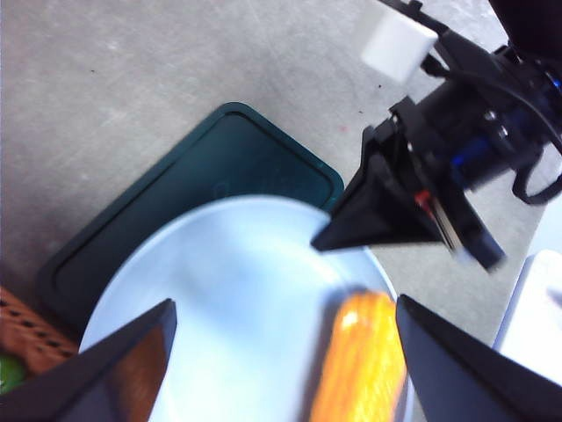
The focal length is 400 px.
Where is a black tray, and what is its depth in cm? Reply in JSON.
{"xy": [234, 154], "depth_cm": 42.0}
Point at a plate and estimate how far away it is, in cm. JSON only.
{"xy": [256, 294], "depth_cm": 27.5}
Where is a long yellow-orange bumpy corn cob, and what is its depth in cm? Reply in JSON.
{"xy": [363, 371], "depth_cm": 24.6}
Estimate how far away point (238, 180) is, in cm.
40.8
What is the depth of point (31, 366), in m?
0.273
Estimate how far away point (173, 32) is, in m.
0.473
